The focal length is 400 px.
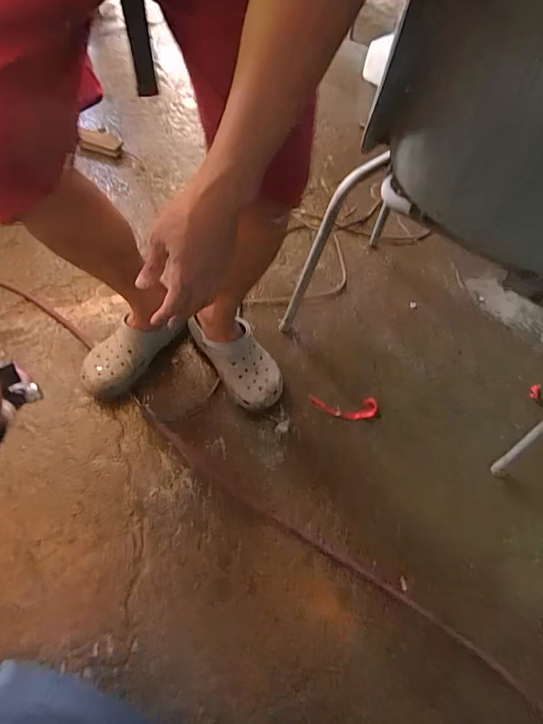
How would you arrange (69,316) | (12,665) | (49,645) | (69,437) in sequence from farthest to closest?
(69,316), (69,437), (49,645), (12,665)

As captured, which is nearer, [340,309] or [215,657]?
[215,657]

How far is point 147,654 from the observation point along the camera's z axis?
0.636 metres

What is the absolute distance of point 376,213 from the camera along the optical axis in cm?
118.6

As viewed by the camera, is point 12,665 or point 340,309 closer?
point 12,665

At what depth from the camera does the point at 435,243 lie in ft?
3.645

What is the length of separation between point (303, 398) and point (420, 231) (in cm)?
62.4

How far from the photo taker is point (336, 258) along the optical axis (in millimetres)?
1082

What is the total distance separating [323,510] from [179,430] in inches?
12.78

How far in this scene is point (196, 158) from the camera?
4.294ft

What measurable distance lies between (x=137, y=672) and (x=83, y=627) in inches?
4.29

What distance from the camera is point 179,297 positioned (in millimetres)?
448

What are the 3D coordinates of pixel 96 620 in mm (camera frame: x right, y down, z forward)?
(-280, 413, 648)

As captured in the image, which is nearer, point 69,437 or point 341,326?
point 69,437

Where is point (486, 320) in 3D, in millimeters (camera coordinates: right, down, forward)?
(554, -109, 1033)

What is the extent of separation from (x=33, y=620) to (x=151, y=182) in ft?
3.671

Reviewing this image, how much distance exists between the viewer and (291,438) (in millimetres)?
835

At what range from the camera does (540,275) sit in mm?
609

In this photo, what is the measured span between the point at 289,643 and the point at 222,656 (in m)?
0.108

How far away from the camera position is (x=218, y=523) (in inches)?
29.41

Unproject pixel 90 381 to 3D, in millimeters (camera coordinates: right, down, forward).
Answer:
(-363, 38, 796)

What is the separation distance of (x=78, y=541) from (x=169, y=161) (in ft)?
3.837

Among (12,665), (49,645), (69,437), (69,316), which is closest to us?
(12,665)
